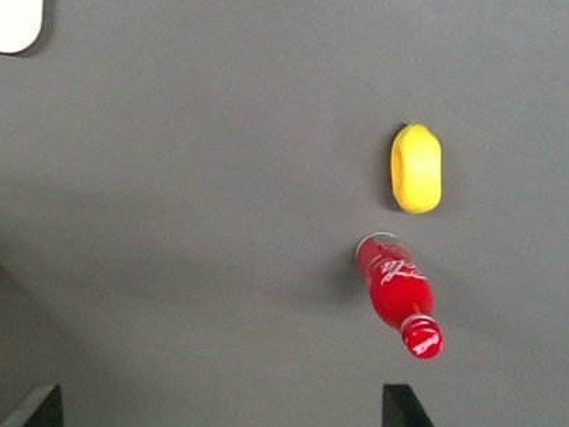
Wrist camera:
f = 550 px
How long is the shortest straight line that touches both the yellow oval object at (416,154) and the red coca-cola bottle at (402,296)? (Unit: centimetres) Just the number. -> 3.2
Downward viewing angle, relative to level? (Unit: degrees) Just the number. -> 74
